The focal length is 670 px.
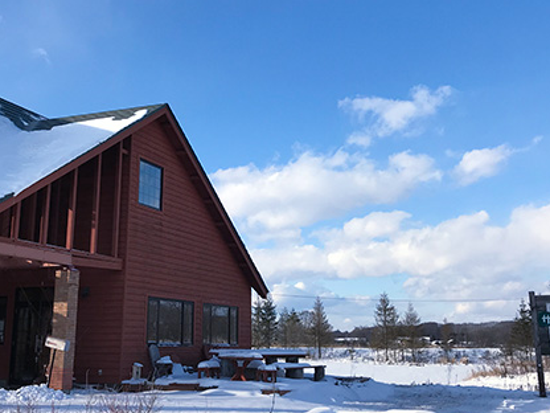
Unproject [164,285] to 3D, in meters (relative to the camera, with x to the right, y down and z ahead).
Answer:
(-3.13, 2.23, 18.84)

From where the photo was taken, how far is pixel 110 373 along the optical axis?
16.6 m

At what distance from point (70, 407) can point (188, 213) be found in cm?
940

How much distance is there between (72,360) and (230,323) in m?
8.71

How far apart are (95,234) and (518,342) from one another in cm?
3439

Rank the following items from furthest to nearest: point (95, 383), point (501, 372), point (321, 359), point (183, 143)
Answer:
1. point (321, 359)
2. point (501, 372)
3. point (183, 143)
4. point (95, 383)

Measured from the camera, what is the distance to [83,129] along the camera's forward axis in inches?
709

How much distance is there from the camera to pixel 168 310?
19.0m

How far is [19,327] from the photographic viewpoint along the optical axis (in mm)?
17433

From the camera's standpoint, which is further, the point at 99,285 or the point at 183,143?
the point at 183,143

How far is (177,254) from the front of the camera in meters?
19.7

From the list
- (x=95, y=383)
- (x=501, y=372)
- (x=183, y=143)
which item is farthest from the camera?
(x=501, y=372)

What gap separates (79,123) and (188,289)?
5.87 metres

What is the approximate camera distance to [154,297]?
719 inches

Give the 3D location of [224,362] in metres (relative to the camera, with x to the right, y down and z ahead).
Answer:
(-1.46, 4.40, 19.06)

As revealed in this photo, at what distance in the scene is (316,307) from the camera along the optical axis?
2121 inches

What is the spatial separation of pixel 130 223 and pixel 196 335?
470 centimetres

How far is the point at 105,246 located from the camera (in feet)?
57.0

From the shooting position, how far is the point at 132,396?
11321mm

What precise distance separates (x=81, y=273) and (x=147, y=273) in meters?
1.76

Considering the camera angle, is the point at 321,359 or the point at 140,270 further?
the point at 321,359

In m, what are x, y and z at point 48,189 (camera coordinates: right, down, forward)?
(-4.95, -0.36, 14.28)
